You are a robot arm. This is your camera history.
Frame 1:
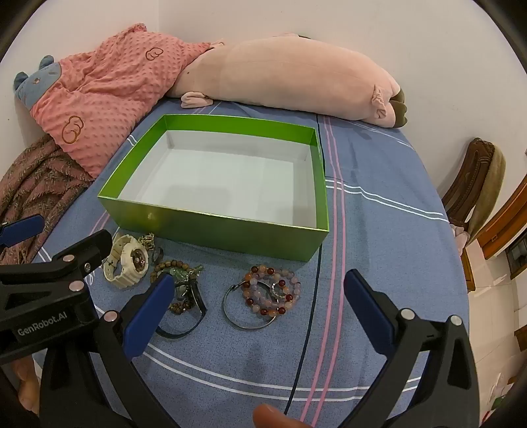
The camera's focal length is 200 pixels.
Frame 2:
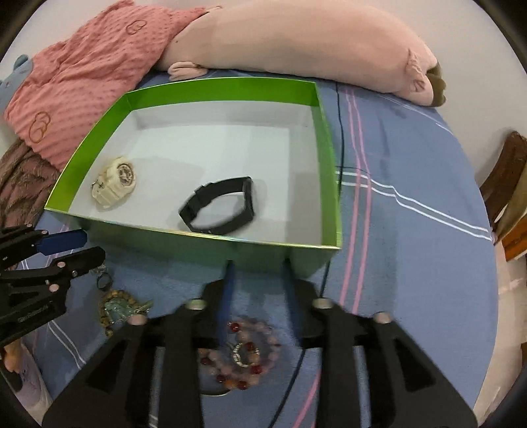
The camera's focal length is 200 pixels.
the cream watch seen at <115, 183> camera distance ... 18 centimeters
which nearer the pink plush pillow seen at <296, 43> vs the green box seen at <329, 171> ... the green box
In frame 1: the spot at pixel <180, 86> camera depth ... 46 centimeters
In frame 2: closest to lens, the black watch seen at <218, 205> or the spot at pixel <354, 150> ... the black watch seen at <218, 205>
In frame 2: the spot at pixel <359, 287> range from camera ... 16 centimeters
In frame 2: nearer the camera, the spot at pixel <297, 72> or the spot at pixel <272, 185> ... the spot at pixel <272, 185>
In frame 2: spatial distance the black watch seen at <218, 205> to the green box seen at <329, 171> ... 11 centimeters
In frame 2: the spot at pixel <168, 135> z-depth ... 26 centimeters
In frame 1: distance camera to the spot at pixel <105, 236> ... 10 centimeters
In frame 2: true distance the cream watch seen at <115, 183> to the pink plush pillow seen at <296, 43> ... 37 centimeters
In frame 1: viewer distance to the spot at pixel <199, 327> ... 19 centimeters
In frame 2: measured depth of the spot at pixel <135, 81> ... 33 centimeters
